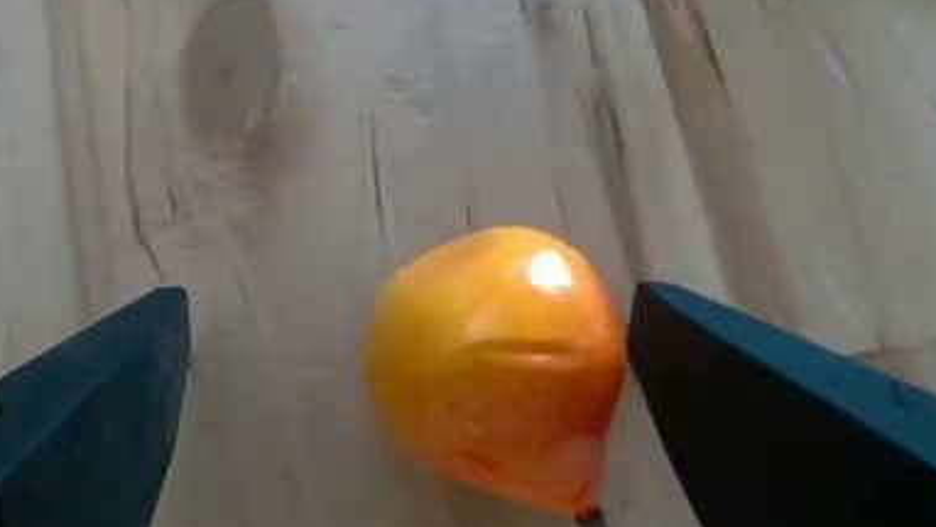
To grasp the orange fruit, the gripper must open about 2.9 cm.
